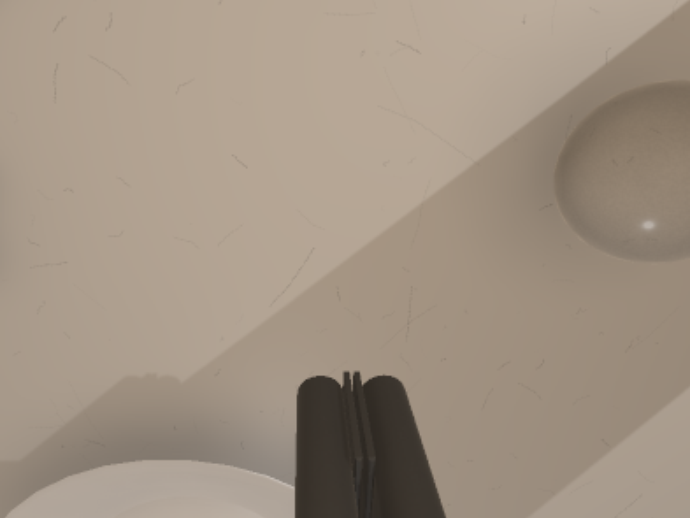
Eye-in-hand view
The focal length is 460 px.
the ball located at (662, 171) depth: 0.130 metres
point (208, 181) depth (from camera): 0.171 metres
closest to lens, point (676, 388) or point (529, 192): point (529, 192)
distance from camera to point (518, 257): 0.193 metres
